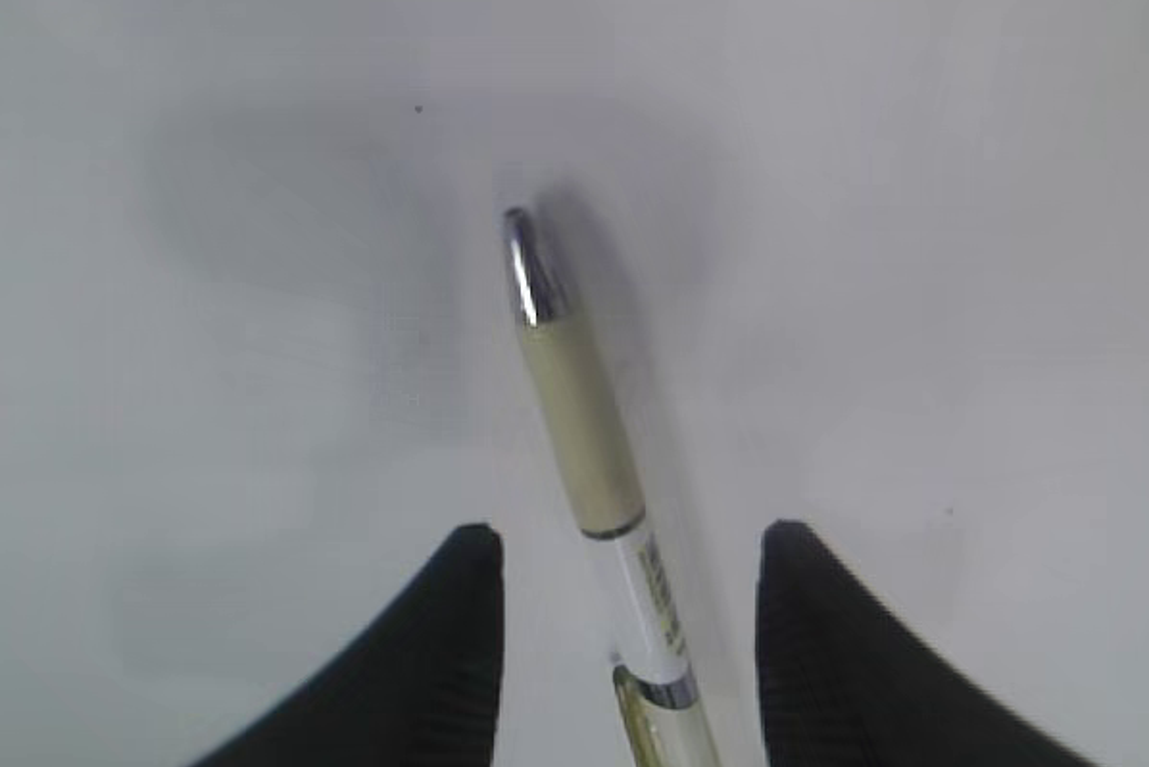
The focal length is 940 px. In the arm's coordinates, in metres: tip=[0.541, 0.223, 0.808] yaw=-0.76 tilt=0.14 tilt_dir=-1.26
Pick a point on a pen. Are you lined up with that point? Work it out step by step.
Pen: at (594, 489)
Going straight down, the gripper lands at: (606, 459)
Gap right in the image ~ -0.002 m
Gap up in the image ~ -0.006 m
Image right, in the arm's axes = (cos(yaw), sin(yaw)) = (cos(-0.76), sin(-0.76)) = (0.725, -0.689)
Image up, in the arm's axes = (-sin(yaw), cos(yaw)) = (0.689, 0.725)
Move = gap right * image right + gap up * image up = -0.002 * (0.725, -0.689) + (-0.006) * (0.689, 0.725) = (-0.006, -0.003) m
Goal = tip + move = (0.541, 0.223) + (-0.006, -0.003) = (0.535, 0.220) m
Length of the move = sqrt((-0.006)**2 + (-0.003)**2) = 0.007 m
Lined up (within 0.02 m)? 0.007 < 0.02, so yes
